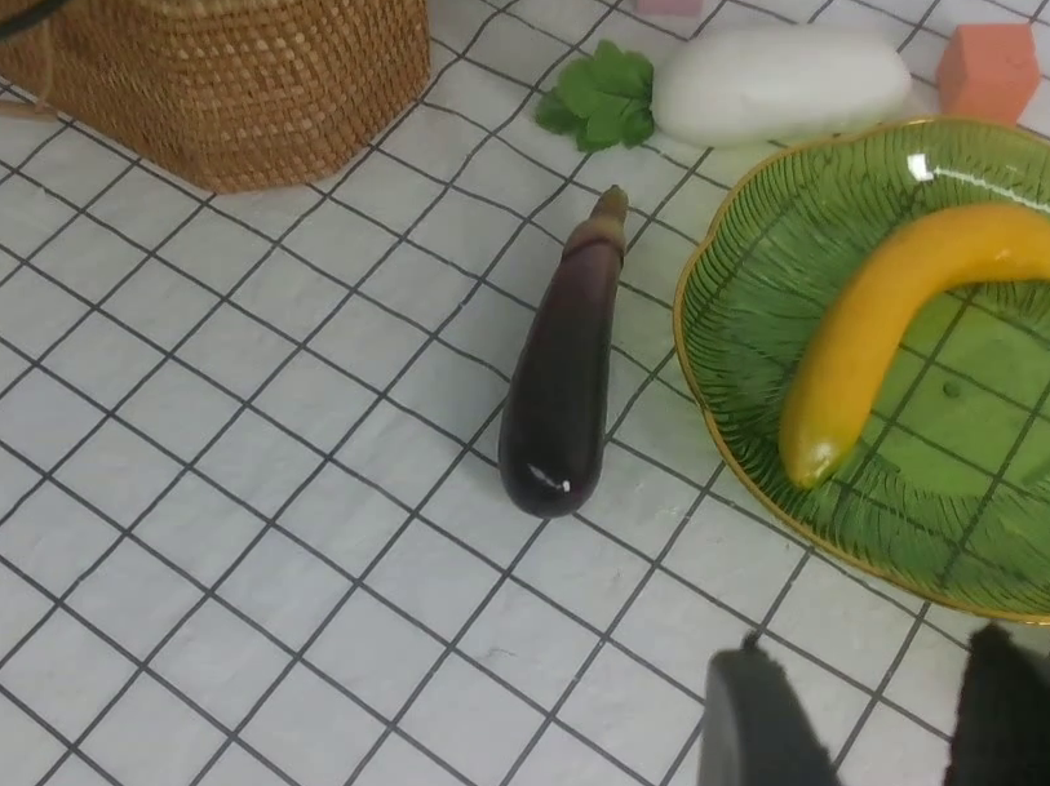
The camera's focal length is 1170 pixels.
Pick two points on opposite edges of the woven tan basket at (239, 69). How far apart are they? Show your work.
Physical size ≈ 22.9 cm
Edge pixels: (8, 80), (425, 80)
Size in the image = 425 - 8 = 417 px
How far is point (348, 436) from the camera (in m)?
0.526
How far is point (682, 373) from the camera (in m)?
0.532
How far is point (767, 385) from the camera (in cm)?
52.6
